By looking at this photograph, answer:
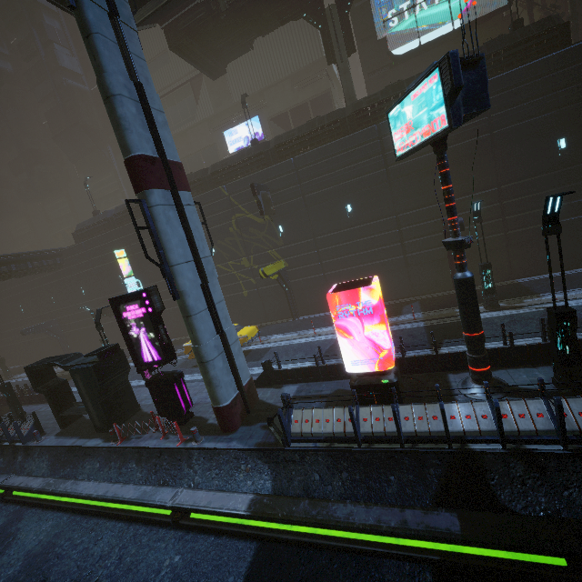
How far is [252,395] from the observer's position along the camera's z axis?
1227 cm

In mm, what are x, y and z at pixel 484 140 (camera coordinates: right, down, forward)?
(11486, -8946, 17297)

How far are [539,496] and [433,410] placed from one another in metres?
2.64

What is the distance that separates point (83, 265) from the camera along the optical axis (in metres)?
31.0

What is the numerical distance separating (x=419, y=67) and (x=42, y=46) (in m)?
49.3

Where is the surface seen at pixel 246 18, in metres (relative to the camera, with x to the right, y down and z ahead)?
(-3.37, -20.78, 22.20)

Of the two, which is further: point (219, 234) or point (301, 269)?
point (219, 234)

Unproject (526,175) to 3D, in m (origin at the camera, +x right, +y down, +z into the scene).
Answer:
(13.93, -6.87, 17.25)

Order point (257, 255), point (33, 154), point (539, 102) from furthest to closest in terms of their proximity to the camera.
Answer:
point (33, 154)
point (257, 255)
point (539, 102)

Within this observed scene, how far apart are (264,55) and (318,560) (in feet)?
143

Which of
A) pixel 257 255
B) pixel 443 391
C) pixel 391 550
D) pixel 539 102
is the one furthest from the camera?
pixel 257 255

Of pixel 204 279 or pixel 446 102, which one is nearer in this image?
pixel 446 102

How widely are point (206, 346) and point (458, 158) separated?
18557 millimetres

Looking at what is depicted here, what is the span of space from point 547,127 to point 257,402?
2139 cm

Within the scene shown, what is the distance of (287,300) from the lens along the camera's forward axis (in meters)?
23.4

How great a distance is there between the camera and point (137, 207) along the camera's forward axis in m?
27.5

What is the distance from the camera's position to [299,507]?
25.0 feet

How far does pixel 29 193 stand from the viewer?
4719 cm

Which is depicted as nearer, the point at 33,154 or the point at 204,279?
the point at 204,279

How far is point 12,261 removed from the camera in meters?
27.4

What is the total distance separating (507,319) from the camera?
45.0 feet

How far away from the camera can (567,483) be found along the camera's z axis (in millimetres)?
6559

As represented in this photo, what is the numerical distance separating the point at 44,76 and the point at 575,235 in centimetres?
6205
